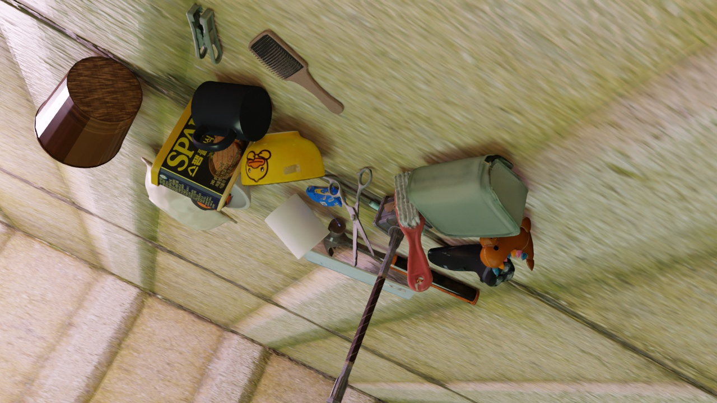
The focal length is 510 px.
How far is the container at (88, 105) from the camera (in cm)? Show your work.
Edge pixels: (127, 67), (53, 159)
Physical size across the view ~ 18.0 cm
Apparent size = sqrt((127 - 53)**2 + (159 - 67)**2) = 118 px
Depth = focal length * physical size / apparent size = 510 * 18.0 / 118 = 77.8 cm
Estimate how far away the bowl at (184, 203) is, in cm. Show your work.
Edge pixels: (141, 157), (234, 222)
Physical size across the view ~ 22.0 cm
Apparent size = sqrt((234 - 141)**2 + (222 - 157)**2) = 113 px
Depth = focal length * physical size / apparent size = 510 * 22.0 / 113 = 99.3 cm
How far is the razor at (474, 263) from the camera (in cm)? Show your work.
Edge pixels: (430, 249), (510, 279)
Physical size across the view ~ 13.7 cm
Apparent size = sqrt((510 - 430)**2 + (279 - 249)**2) = 85 px
Depth = focal length * physical size / apparent size = 510 * 13.7 / 85 = 82.2 cm
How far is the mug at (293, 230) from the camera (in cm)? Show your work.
Edge pixels: (279, 205), (315, 246)
Physical size across the view ~ 9.6 cm
Apparent size = sqrt((315 - 279)**2 + (246 - 205)**2) = 55 px
Depth = focal length * physical size / apparent size = 510 * 9.6 / 55 = 89.0 cm
